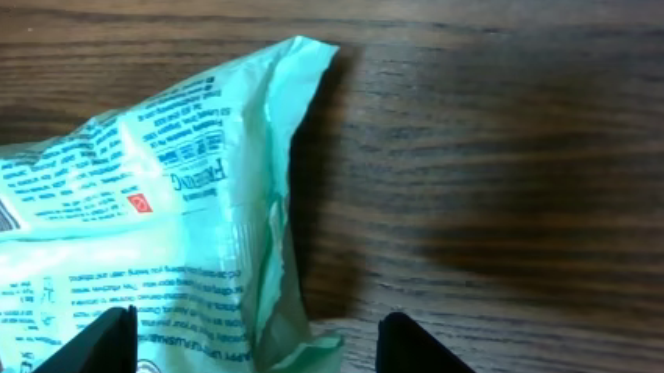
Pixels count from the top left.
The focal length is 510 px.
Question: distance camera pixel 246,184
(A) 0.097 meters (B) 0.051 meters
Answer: A

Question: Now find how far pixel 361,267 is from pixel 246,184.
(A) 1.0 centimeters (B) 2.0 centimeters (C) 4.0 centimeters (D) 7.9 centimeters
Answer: C

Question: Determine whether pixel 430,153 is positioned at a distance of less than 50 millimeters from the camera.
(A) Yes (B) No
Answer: B

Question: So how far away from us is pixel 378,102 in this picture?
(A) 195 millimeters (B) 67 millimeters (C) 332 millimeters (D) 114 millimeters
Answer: D

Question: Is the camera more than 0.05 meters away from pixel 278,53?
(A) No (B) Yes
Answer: B

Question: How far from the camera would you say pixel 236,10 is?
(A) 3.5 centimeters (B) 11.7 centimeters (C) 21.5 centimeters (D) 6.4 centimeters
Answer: B

